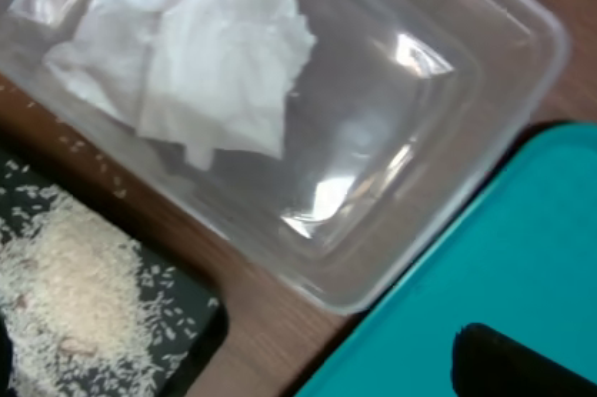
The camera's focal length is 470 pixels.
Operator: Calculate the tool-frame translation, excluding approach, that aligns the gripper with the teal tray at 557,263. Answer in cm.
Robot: Aligning the claw with the teal tray at 557,263 in the end effector's frame takes 23.5 cm right and 13.1 cm down.
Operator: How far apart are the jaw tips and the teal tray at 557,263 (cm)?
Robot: The gap between the jaw tips and the teal tray at 557,263 is about 33.7 cm.
